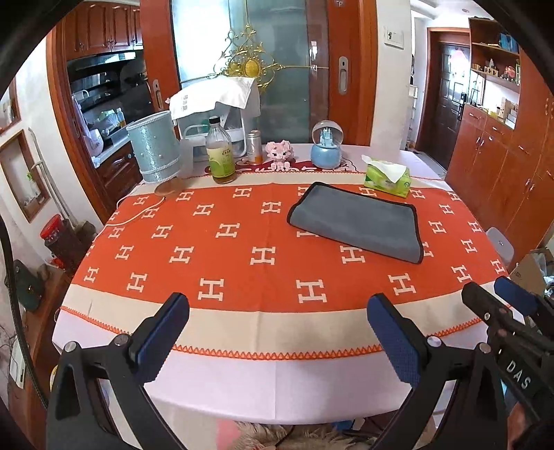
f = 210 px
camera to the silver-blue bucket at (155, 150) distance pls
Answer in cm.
46.3 cm.
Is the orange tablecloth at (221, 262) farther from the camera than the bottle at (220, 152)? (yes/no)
No.
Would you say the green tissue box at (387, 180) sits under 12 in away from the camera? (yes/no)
No.
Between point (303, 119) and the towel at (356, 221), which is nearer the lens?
The towel at (356, 221).
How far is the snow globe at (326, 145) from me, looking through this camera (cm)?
60.7 cm.
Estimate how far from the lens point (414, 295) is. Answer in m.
0.317 m.
